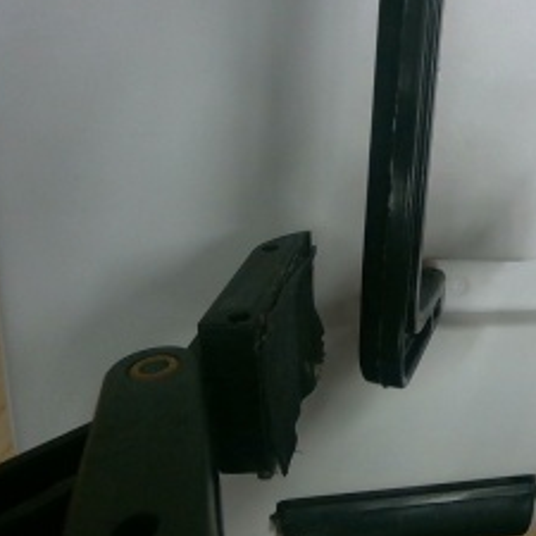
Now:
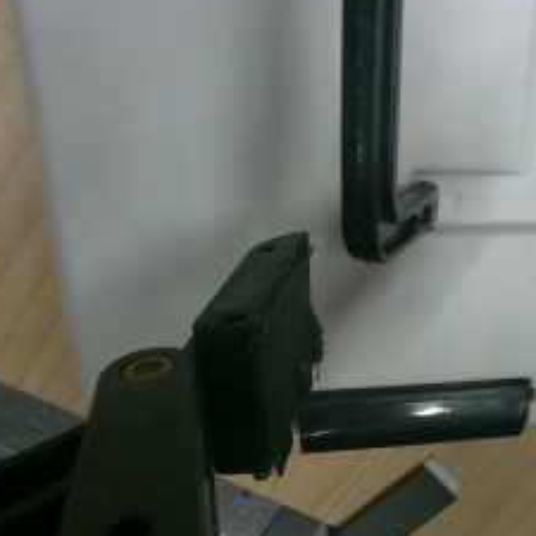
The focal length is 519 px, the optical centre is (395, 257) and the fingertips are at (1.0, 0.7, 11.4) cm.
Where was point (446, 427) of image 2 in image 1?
[443, 530]
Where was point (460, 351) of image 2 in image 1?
[460, 449]
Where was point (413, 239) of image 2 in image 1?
[426, 342]
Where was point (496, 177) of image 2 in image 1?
[507, 263]
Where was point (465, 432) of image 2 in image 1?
[464, 534]
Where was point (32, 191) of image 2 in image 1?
out of view
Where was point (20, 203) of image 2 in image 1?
out of view
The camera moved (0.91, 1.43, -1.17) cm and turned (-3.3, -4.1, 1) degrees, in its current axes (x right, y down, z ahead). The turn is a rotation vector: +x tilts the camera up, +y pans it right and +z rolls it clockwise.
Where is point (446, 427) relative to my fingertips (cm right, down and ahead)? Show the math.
Same point in image 1: (443, 530)
Lens distortion: small
Without the rotation = (443, 530) rotated by (3.3, 4.1, -1) degrees = (483, 494)
Shift in y = 494 − 427 = 67 px
Pixels from centre = 494 − 257 = 237 px
Depth = (focal length × move down − pixels from centre × move ahead) / shift = (519 × 1.43 − 237 × (-1.17)) / 67 = (742.17 − (-277.29)) / 67 = 1019.46 / 67 = 15.2 cm
Right of the camera = (x − centre x) × depth / focal length = (446 − 395) × 15.2 / 519 = 1.5 cm
Down from the camera = (y − centre y) × depth / focal length = (427 − 257) × 15.2 / 519 = 5.0 cm
From the fingertips = (right, down, depth) − fingertips = (1.5, 5.0, 15.2) − (1.0, 0.7, 11.4) = (0.5, 4.3, 3.8) cm
Would the fingertips close on that exact spot? no
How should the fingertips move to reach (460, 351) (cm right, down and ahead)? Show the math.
Same point in image 1: (460, 449)
Lens distortion: small
Without the rotation = (460, 449) rotated by (3.3, 4.1, -1) degrees = (500, 416)
Shift in y = 416 − 351 = 65 px
Pixels from centre = 416 − 257 = 159 px
Depth = (focal length × move down − pixels from centre × move ahead) / shift = (519 × 1.43 − 159 × (-1.17)) / 65 = (742.17 − (-186.03)) / 65 = 928.2 / 65 = 14.3 cm
Right of the camera = (x − centre x) × depth / focal length = (460 − 395) × 14.3 / 519 = 1.8 cm
Down from the camera = (y − centre y) × depth / focal length = (351 − 257) × 14.3 / 519 = 2.6 cm
From the fingertips = (right, down, depth) − fingertips = (1.8, 2.6, 14.3) − (1.0, 0.7, 11.4) = (0.8, 1.9, 2.9) cm
Would the fingertips close on that exact spot? no
